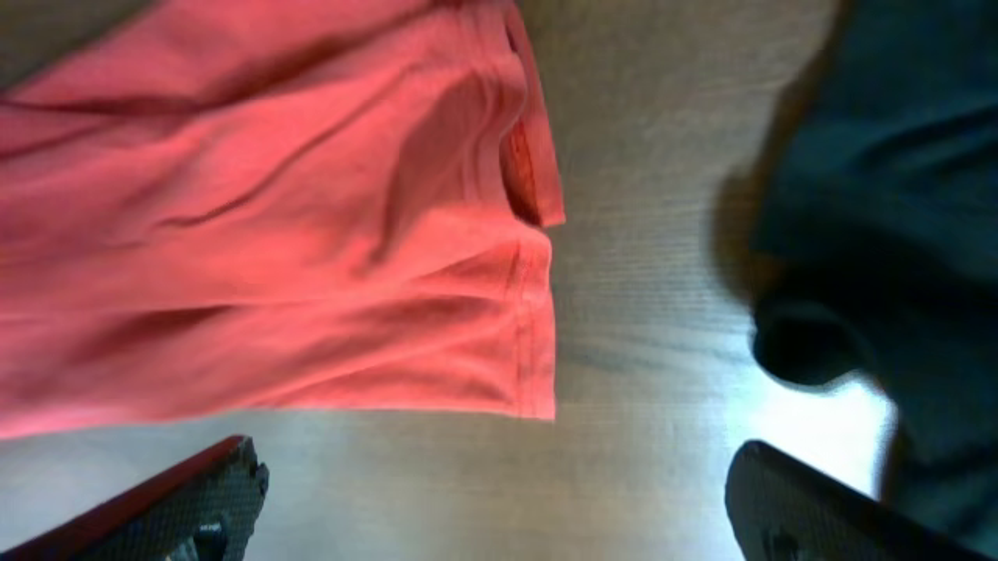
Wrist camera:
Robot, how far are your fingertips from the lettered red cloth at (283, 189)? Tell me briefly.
roughly 5.2 inches
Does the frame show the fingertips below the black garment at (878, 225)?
Yes.
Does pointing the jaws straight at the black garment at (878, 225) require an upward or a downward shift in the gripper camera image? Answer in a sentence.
Shift up.
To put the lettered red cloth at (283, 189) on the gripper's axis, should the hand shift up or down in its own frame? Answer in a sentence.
It's up in the gripper's frame.
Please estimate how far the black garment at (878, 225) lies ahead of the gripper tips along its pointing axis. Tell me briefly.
2.9 inches in the pointing direction.
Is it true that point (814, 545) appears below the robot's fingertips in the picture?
Yes.
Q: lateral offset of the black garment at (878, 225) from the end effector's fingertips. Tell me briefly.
Probably 4.6 inches to the right.
